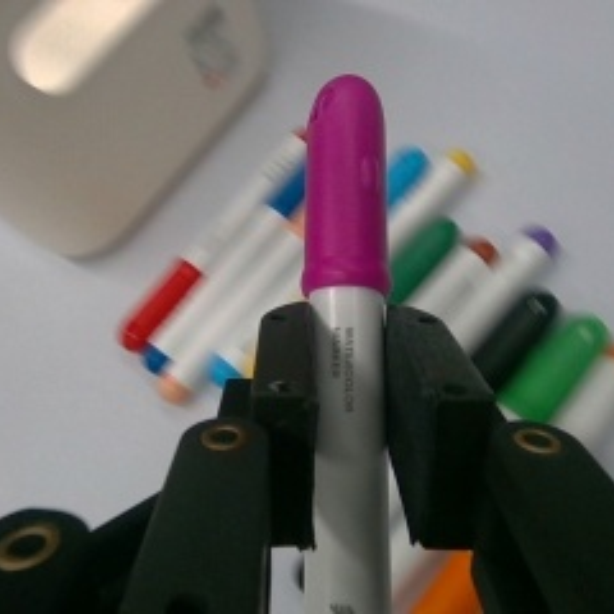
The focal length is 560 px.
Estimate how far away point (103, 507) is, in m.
0.223
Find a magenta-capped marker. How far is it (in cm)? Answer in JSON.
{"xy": [346, 262], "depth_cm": 10.4}
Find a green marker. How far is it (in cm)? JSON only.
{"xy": [546, 379], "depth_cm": 18.8}
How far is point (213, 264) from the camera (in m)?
0.249
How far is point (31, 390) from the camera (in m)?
0.258
